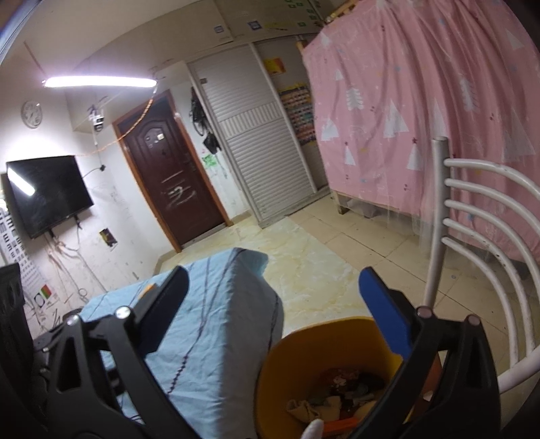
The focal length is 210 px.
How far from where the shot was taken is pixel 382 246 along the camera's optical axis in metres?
1.26

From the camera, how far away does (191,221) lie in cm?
269.2

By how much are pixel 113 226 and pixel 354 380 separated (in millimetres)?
2415

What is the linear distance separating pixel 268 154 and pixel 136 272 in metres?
1.93

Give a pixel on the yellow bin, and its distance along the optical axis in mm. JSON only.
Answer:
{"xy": [324, 351], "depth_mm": 316}

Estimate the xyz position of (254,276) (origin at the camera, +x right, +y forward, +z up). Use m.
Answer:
(-0.037, 0.396, -0.125)

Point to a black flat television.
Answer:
[47,194]

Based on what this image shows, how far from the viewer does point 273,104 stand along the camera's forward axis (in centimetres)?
199.2

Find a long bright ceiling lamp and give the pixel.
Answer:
(100, 82)

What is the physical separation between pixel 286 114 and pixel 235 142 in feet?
2.07

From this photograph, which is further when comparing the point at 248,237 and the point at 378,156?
the point at 248,237

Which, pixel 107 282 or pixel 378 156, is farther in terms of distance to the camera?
pixel 107 282

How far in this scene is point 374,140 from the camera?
1140mm

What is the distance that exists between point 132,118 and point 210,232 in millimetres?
1959

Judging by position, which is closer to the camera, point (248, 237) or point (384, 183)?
point (384, 183)

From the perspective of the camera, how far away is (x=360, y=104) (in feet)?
3.72

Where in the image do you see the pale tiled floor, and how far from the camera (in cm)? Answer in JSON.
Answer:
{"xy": [304, 257], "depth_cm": 154.1}

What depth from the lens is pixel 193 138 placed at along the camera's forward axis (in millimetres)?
2376

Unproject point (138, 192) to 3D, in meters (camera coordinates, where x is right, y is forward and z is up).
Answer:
(-1.776, 2.314, 0.260)

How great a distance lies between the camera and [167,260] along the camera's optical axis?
8.386 feet

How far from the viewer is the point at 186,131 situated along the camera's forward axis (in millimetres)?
2316
